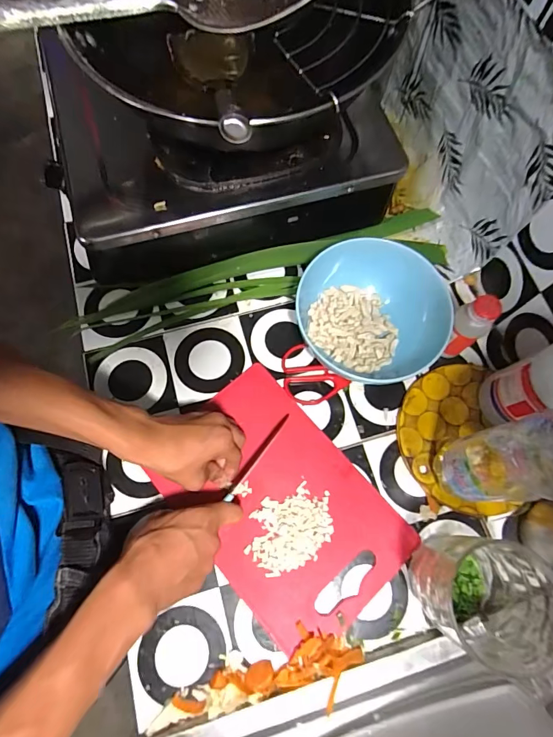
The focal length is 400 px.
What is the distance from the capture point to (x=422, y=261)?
0.45 metres

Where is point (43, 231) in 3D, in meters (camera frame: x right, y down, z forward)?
(-0.847, -0.499, 1.442)

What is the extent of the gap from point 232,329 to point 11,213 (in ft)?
4.67

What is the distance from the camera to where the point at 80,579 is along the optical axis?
333 millimetres

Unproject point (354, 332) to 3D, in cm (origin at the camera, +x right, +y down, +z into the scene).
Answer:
(9.4, -4.3, 47.7)

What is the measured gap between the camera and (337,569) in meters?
0.41

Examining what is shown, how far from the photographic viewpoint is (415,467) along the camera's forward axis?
0.45 meters

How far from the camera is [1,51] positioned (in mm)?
1501

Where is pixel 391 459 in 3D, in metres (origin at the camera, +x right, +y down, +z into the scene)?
(0.132, 0.105, 0.458)

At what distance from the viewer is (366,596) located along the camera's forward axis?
1.339 ft

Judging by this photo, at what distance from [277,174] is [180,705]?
543mm

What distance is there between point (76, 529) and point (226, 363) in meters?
0.23

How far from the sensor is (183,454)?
374 mm

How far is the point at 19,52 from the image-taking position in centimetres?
148.7

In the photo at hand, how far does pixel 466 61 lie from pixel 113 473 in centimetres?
59.9

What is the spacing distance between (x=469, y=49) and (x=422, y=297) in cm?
26.5

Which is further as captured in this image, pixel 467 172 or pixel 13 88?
pixel 13 88

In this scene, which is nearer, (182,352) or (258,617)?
(258,617)

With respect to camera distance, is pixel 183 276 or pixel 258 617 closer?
pixel 258 617

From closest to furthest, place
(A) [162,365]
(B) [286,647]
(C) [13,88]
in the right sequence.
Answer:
1. (B) [286,647]
2. (A) [162,365]
3. (C) [13,88]

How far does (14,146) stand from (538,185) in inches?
71.55

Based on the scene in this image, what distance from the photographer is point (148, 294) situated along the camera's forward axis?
49.8cm

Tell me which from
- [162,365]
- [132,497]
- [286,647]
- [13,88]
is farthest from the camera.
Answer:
[13,88]
